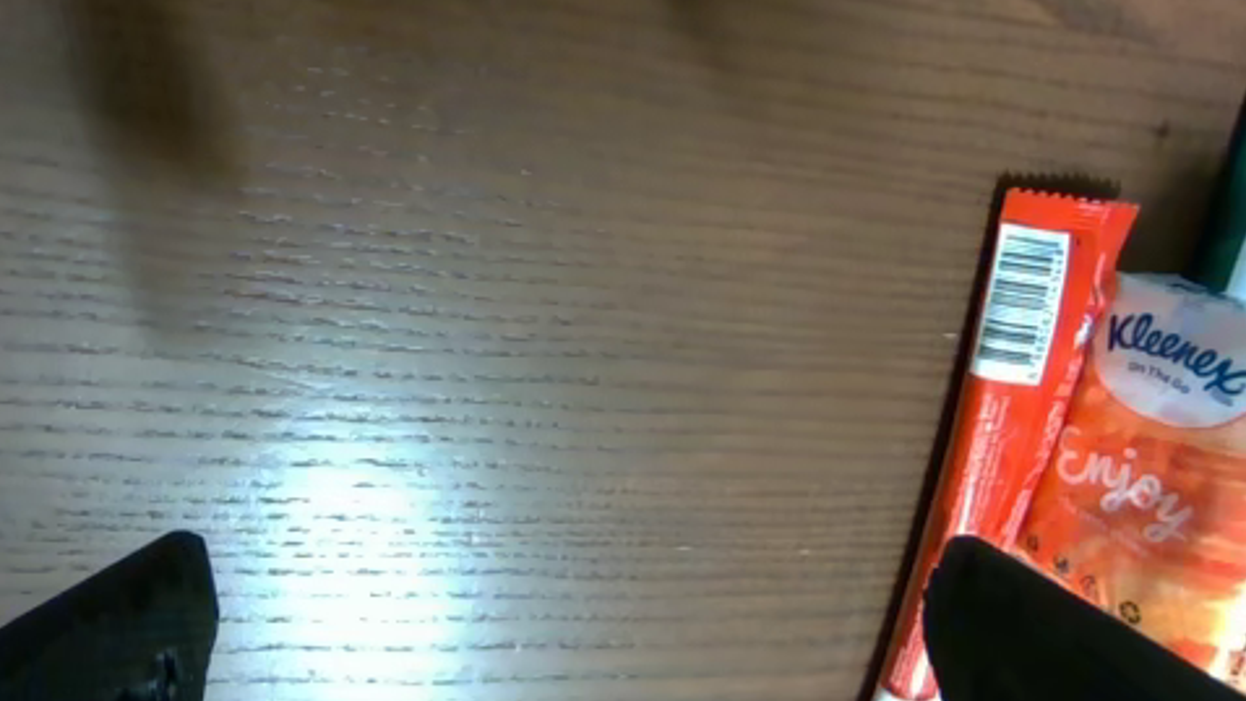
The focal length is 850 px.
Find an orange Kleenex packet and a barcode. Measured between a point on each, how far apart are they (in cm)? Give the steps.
Orange Kleenex packet: pixel (1216, 475), depth ≈ 16.7 cm
Barcode: pixel (1030, 256), depth ≈ 17.8 cm
Difference across the image ≈ 5.4 cm
Depth difference = 17.8 - 16.7 = 1.1 cm
Total distance = √(difference across the image² + depth difference²) = √(5.4² + 1.1²) = 5.5 cm
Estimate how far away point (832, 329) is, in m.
0.18
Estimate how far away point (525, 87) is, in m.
0.14
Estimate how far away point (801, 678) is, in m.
0.20
